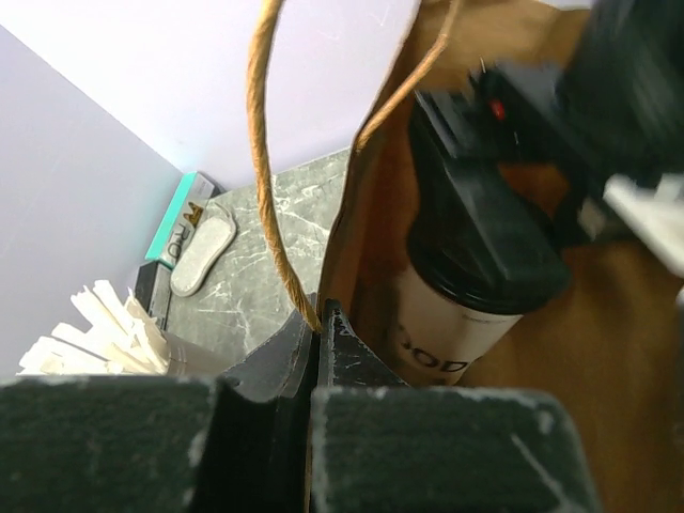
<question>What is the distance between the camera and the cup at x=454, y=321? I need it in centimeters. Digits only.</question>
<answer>24.2</answer>
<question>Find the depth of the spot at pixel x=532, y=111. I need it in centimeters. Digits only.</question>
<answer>13.6</answer>
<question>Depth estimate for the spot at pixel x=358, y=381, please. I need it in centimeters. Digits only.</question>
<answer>7.8</answer>
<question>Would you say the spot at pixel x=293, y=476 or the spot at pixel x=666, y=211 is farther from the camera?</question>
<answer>spot at pixel x=666, y=211</answer>
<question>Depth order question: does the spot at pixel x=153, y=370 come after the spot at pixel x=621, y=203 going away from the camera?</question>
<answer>Yes</answer>
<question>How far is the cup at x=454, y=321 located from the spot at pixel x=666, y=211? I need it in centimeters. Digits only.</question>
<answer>15.2</answer>
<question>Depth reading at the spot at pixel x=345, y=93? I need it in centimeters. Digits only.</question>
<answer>63.7</answer>
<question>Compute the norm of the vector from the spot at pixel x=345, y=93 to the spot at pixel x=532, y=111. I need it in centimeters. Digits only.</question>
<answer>54.4</answer>
